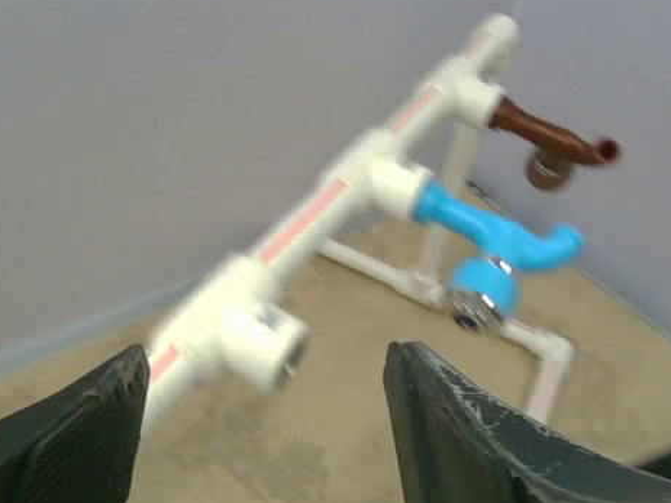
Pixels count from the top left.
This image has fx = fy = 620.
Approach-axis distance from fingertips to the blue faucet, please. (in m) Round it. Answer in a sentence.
In the pointing direction, the distance still to close between the jaws and the blue faucet is 0.13 meters.
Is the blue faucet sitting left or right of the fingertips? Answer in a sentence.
Relative to my fingers, the blue faucet is on my right.
